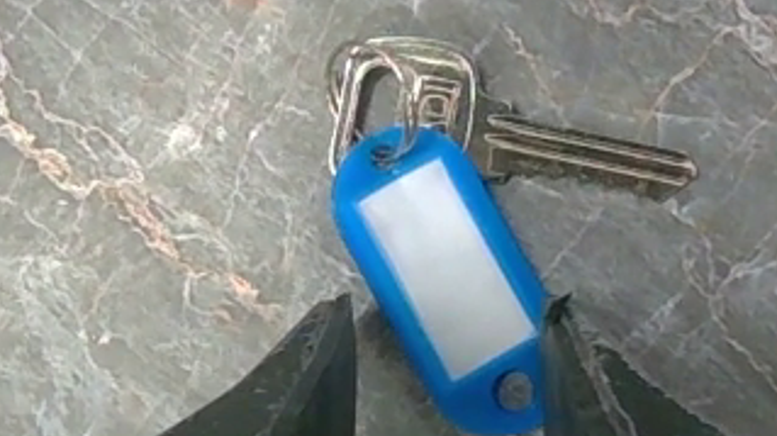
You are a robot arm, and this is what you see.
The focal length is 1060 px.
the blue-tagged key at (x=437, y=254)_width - 2.1 cm.
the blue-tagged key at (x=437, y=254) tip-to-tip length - 4.8 cm.
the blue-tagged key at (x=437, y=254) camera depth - 15.0 cm.
